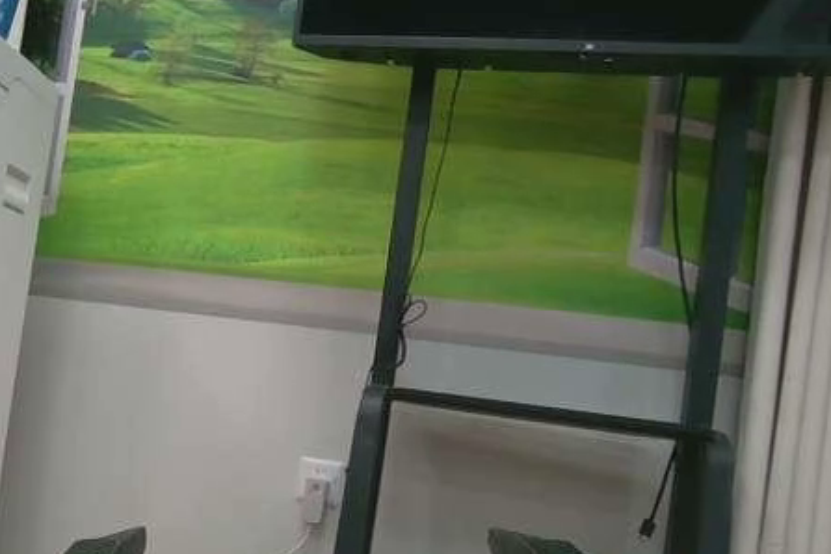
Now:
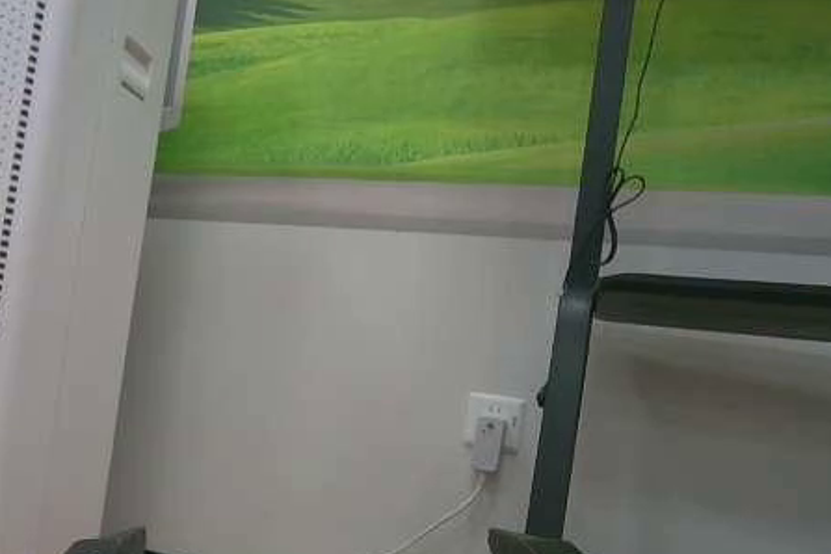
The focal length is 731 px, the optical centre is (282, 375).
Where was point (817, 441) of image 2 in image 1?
[554, 497]
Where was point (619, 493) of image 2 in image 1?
[415, 538]
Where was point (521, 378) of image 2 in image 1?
[337, 445]
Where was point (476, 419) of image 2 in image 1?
[305, 479]
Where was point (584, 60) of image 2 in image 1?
[391, 191]
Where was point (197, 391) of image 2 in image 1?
[72, 450]
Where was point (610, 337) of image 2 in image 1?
[408, 415]
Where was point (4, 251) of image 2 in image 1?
out of view
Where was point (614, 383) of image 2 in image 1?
[411, 451]
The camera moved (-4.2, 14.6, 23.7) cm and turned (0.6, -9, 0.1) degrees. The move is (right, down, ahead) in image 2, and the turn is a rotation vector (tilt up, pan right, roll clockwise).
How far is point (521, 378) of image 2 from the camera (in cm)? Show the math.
In image 1: (337, 445)
Lens distortion: small
With the camera's turn undone = (337, 445) rotated by (-0.6, 9, -0.1) degrees = (455, 454)
Shift in y = 454 - 378 = 76 px
Pixels from centre = 454 - 375 = 79 px
Depth = (focal length * move down - pixels from centre * move ahead) / shift = (731 * 14.6 - 79 * 23.7) / 76 = (10672.6 - 1872.3) / 76 = 8800.3 / 76 = 115.8 cm
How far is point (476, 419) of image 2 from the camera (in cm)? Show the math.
In image 1: (305, 479)
Lens distortion: small
With the camera's turn undone = (305, 479) rotated by (-0.6, 9, -0.1) degrees = (422, 489)
Shift in y = 489 - 419 = 70 px
Pixels from centre = 489 - 375 = 114 px
Depth = (focal length * move down - pixels from centre * move ahead) / shift = (731 * 14.6 - 114 * 23.7) / 70 = (10672.6 - 2701.8) / 70 = 7970.8 / 70 = 113.9 cm
